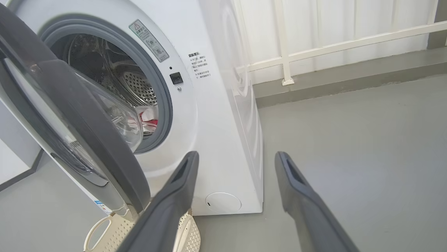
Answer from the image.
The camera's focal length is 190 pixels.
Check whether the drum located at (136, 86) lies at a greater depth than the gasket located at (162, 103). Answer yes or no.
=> Yes.
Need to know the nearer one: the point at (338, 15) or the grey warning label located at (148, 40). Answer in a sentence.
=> The grey warning label located at (148, 40) is closer to the camera.
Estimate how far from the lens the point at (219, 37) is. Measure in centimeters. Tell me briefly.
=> About 35.5 cm from the camera.
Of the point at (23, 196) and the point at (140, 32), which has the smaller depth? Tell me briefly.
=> The point at (140, 32), I think.
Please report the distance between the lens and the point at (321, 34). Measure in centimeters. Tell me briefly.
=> 92.7 cm or so.
